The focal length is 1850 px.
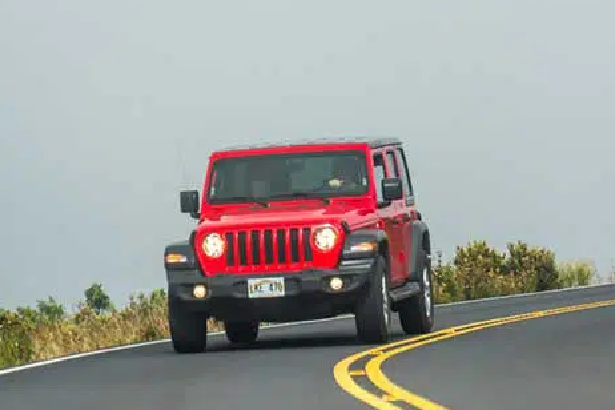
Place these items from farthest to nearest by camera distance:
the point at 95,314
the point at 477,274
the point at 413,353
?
the point at 477,274 > the point at 95,314 > the point at 413,353

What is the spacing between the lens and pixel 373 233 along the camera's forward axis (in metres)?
19.8

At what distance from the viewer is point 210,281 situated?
64.4 feet

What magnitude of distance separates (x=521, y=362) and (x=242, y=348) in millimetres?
4709

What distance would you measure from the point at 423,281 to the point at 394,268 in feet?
4.73

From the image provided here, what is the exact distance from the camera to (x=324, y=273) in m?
19.4

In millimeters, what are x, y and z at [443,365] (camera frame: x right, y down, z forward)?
(1241, 1459, 16852)

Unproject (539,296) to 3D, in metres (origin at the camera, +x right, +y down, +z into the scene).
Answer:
(4.03, 1.58, 32.19)

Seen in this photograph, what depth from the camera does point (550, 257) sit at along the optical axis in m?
37.2

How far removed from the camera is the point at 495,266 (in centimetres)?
3643

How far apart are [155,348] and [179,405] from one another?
7950mm

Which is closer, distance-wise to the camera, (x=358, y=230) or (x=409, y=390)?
(x=409, y=390)

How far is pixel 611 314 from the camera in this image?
2463 centimetres

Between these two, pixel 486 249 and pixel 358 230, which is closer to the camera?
pixel 358 230

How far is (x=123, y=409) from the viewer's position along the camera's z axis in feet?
45.9

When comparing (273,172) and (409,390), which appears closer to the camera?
(409,390)

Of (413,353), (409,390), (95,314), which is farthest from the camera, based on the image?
(95,314)

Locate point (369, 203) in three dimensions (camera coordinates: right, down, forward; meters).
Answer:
(0.69, -0.02, 20.61)

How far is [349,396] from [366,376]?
173cm

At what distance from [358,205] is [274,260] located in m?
1.39

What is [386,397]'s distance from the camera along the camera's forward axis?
13929mm

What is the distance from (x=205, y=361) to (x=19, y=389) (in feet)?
9.02

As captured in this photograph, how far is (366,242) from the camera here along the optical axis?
19528mm
